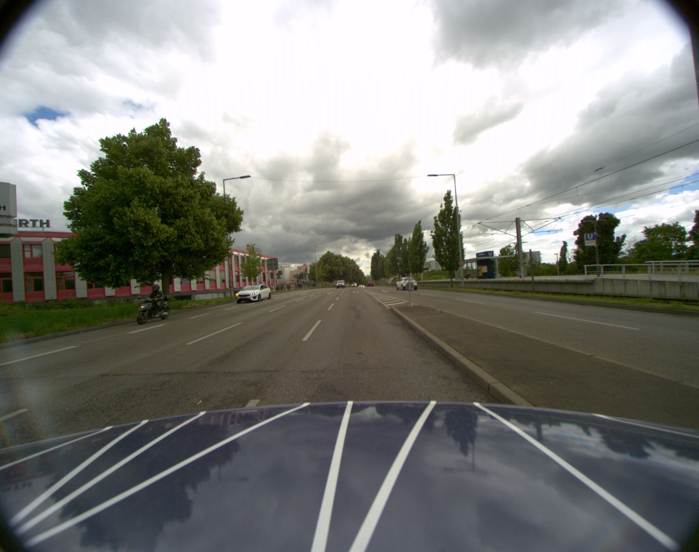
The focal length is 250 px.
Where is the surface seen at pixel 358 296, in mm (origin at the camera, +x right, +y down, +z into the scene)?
(709, 1588, 22323)

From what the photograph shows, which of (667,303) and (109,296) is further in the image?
(109,296)

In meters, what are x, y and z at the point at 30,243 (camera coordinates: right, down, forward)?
(-32.05, -3.55, 24.58)

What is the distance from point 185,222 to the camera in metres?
14.6

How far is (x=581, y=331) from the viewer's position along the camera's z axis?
678cm

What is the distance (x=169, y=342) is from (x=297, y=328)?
3.67m

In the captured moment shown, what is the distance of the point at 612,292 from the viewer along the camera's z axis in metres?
15.7

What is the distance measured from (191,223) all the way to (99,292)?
23.1m

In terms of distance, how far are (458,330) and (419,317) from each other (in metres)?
2.25

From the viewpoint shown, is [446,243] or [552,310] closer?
[552,310]

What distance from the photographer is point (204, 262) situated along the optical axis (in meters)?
17.9

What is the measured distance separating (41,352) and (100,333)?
9.54 ft

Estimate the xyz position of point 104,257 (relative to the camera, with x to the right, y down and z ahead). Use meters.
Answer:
(-13.33, -1.15, 13.27)

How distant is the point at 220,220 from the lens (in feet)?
57.3

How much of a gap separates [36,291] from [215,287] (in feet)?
55.9

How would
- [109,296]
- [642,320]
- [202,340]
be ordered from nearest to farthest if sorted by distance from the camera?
[202,340] → [642,320] → [109,296]

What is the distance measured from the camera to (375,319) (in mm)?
9704

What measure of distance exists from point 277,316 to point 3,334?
28.8ft

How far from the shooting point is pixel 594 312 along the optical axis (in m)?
9.44

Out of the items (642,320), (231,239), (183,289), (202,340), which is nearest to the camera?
(202,340)

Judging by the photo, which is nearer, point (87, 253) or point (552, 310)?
point (552, 310)

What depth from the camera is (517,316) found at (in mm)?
9320

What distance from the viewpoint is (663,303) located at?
39.8 feet
